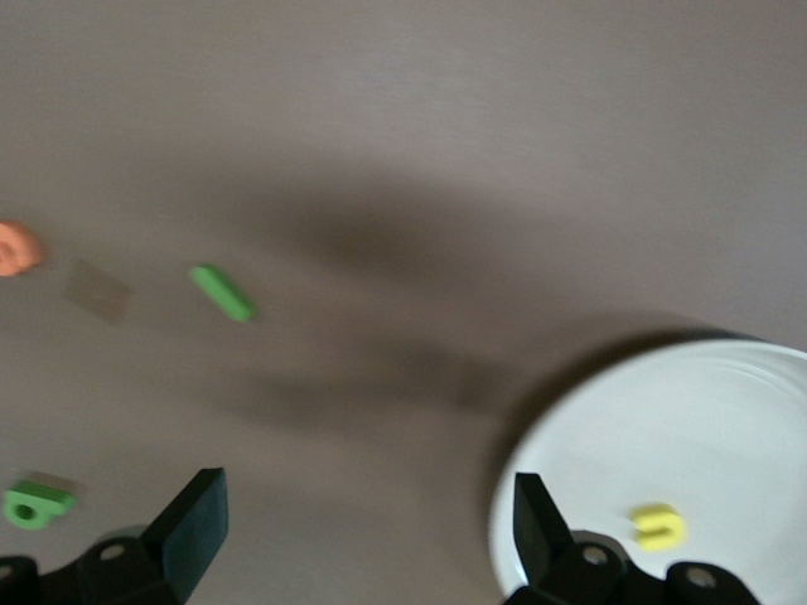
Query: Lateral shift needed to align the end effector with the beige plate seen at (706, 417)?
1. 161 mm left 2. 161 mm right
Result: 2
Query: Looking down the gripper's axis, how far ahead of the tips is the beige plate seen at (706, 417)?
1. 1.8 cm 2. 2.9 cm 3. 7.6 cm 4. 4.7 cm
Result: 3
